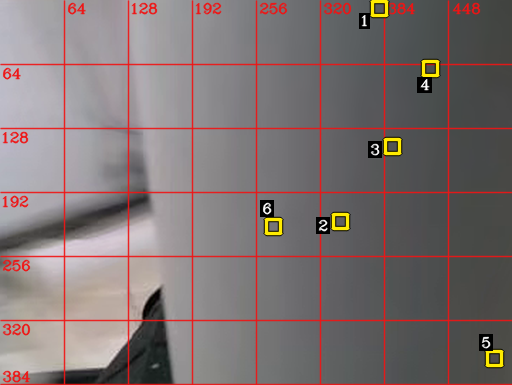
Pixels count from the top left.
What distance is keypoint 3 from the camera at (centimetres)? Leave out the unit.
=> 4.3
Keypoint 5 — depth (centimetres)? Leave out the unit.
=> 5.1
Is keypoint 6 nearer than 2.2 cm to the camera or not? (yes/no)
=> No.
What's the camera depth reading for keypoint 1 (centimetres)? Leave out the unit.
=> 4.0
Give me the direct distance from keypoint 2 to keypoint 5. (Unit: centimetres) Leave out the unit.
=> 2.0
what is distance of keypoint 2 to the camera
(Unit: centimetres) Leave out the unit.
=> 4.6
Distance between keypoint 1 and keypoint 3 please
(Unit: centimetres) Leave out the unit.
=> 1.0
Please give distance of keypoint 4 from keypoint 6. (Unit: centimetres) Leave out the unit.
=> 1.8
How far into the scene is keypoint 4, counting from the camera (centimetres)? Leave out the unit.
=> 4.0
